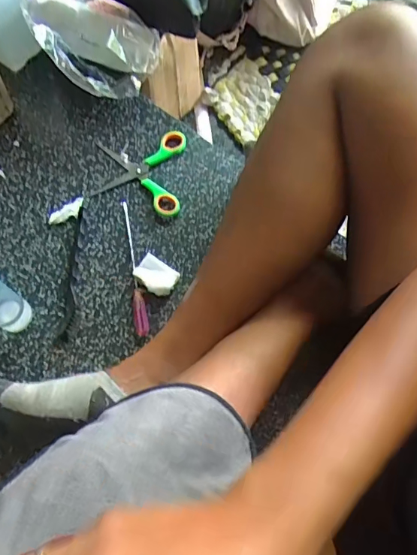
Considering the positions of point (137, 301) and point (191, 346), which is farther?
point (137, 301)

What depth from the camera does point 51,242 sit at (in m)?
0.604

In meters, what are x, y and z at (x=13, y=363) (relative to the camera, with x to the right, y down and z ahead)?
(-0.238, 0.105, 0.555)

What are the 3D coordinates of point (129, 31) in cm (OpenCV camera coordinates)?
(-9.8, -30.1, 59.8)

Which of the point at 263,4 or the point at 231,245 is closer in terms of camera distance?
the point at 231,245

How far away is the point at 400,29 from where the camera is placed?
0.429 meters

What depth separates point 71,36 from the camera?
58.5 cm

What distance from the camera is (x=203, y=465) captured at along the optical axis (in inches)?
14.42

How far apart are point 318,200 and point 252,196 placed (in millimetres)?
69

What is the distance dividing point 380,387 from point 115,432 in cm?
19.7

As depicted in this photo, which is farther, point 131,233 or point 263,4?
point 263,4

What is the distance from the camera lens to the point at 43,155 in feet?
2.106

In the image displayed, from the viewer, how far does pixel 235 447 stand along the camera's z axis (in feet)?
1.325

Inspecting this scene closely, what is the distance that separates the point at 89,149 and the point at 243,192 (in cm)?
27.0

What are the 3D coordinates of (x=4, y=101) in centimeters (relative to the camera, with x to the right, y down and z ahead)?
(-27.0, -23.2, 62.9)

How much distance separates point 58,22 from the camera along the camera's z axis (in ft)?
1.870

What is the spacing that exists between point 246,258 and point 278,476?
0.965ft

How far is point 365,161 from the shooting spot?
0.479m

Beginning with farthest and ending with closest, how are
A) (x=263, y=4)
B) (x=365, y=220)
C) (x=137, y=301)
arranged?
(x=263, y=4), (x=137, y=301), (x=365, y=220)

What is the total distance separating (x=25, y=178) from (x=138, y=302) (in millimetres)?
234

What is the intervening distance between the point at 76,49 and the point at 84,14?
0.039 meters

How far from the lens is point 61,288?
586mm

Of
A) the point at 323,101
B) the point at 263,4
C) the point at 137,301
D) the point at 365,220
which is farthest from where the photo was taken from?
the point at 263,4
